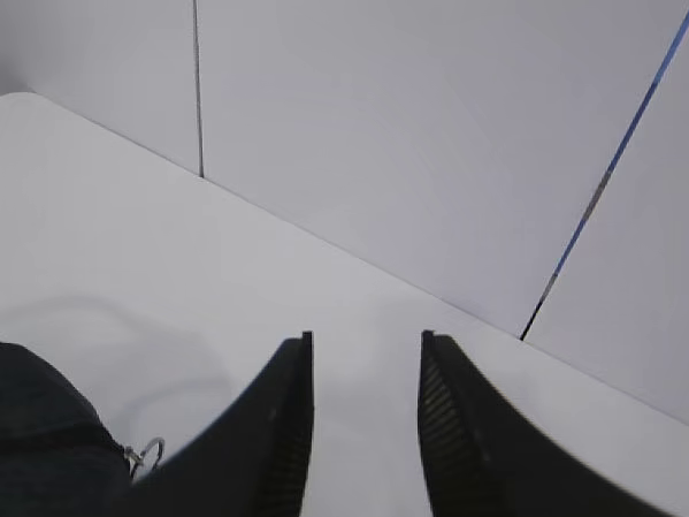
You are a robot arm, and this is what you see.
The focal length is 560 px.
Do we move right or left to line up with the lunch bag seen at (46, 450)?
left
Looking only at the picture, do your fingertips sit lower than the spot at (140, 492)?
no
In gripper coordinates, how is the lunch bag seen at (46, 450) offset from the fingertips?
left 12.5 cm, down 9.0 cm and forward 7.6 cm
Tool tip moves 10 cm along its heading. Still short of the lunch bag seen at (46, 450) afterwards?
no
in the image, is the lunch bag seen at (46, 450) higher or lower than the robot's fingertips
lower
